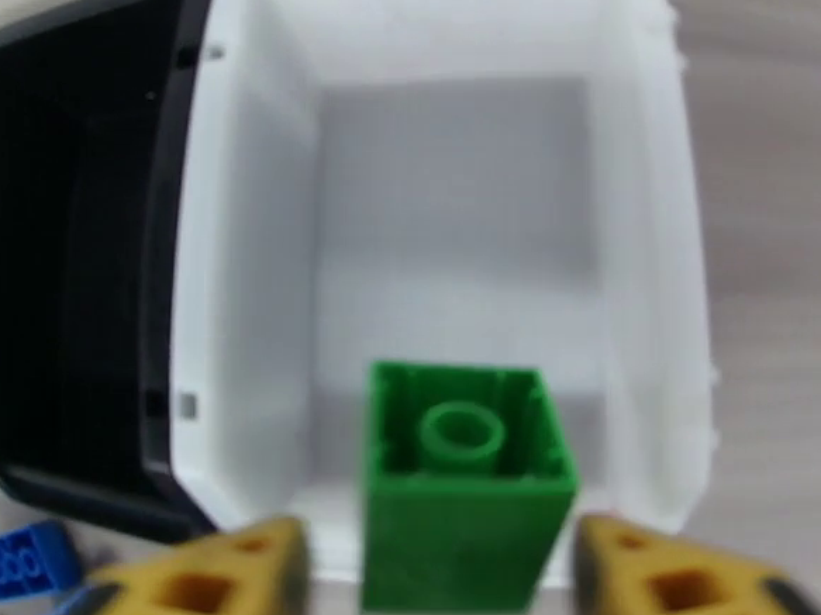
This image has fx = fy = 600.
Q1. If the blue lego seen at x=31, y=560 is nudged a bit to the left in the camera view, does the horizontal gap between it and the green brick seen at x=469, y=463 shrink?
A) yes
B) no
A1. B

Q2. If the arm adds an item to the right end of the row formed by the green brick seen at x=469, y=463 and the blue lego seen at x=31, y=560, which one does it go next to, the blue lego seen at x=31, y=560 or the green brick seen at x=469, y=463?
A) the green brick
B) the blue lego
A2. A

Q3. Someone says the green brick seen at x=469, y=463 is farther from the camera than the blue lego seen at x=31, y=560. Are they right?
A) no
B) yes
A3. A

